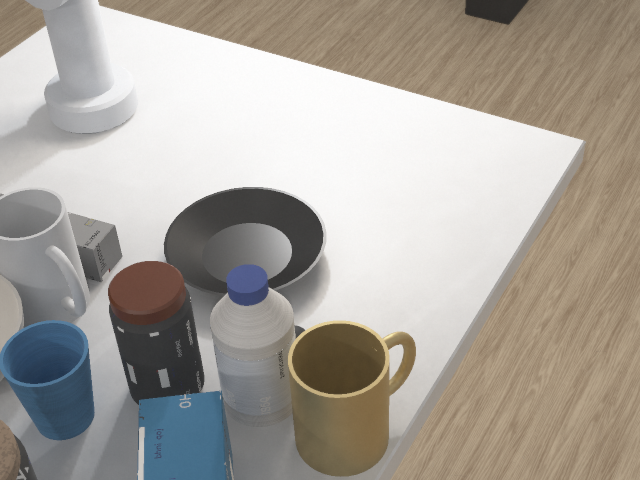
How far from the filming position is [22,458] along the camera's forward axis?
66.8cm

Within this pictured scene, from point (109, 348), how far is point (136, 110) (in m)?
0.356

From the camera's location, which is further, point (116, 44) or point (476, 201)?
point (116, 44)

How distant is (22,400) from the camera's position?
30.01 inches

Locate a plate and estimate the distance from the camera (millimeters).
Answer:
(245,237), 961 millimeters

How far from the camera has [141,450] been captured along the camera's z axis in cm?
69.0

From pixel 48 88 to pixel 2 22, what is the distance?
1.574 meters

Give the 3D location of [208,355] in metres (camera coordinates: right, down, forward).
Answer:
(-0.095, 0.098, 0.858)

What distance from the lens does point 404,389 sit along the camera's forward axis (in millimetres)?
822

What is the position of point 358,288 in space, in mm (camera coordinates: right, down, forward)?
(35, 44, 910)

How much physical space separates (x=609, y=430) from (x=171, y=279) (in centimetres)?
100.4

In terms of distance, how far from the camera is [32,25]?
8.306ft

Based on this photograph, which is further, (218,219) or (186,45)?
(186,45)

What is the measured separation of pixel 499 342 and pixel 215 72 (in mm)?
758

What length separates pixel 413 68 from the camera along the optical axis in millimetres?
2318

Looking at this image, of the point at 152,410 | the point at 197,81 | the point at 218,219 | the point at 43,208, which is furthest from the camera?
the point at 197,81

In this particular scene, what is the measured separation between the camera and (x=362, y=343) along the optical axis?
0.758m

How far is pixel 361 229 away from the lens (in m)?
0.968
